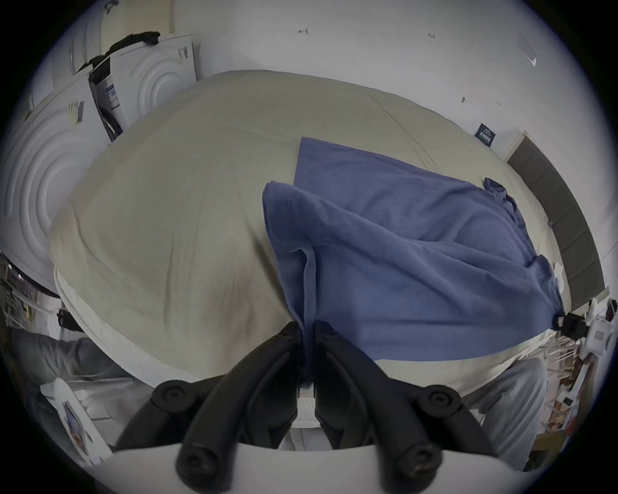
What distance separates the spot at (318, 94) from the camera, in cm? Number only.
41.5
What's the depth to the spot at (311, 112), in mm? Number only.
328
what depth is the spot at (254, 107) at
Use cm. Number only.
32.4
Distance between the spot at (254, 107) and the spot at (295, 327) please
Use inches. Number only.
17.5
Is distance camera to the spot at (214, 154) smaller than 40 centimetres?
yes
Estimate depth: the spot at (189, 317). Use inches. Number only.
5.2
